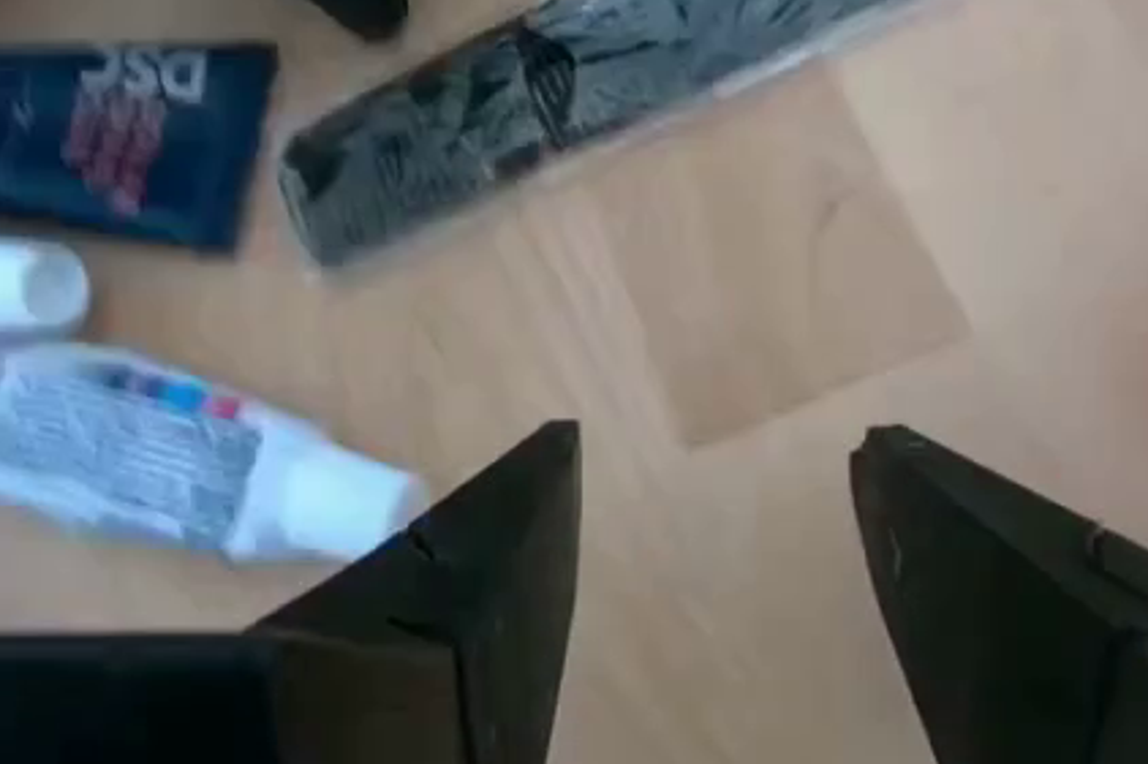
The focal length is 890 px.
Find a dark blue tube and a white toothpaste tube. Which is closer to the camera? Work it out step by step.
Dark blue tube: pixel (91, 137), depth ≈ 16.9 cm
White toothpaste tube: pixel (66, 430), depth ≈ 14.4 cm
Compare the depths: 14.4 < 16.9
Closer: white toothpaste tube
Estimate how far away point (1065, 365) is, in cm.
13.0
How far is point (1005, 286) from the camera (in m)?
0.135
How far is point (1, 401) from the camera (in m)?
0.148
